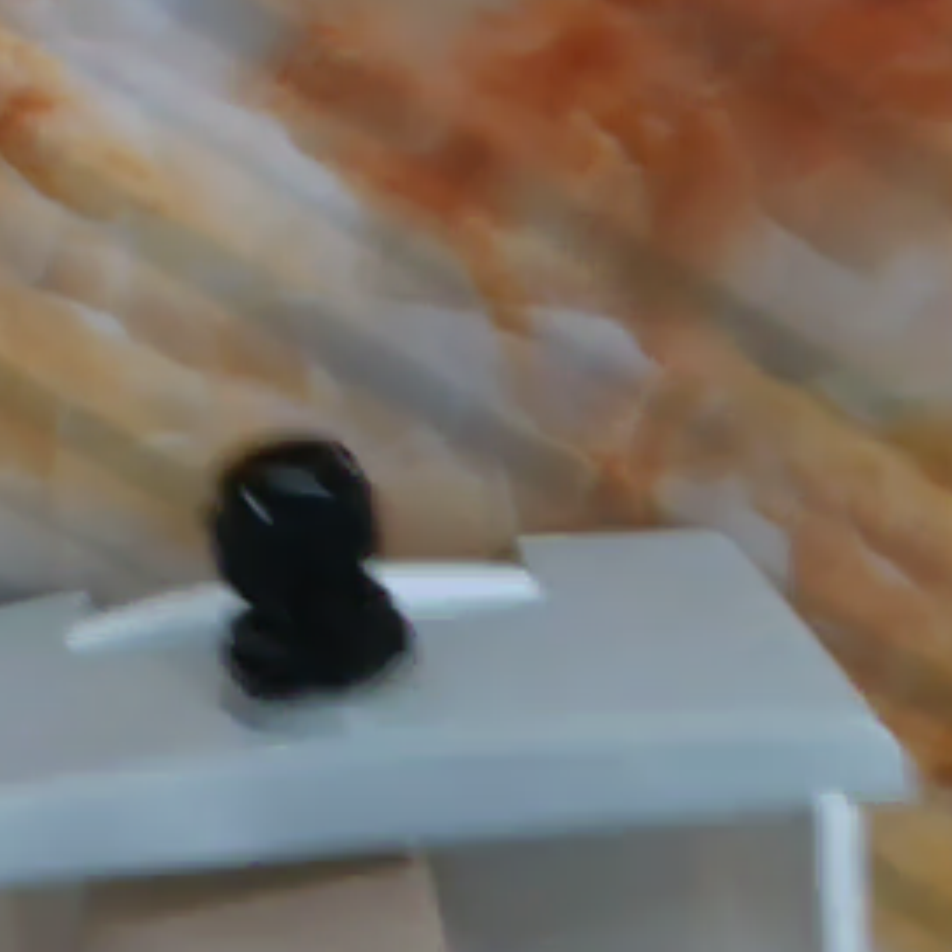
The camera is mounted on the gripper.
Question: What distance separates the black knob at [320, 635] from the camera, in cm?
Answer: 23.4 centimetres

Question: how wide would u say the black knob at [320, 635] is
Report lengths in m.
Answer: 0.022 metres

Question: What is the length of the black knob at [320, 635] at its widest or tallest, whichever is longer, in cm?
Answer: 3.8 centimetres

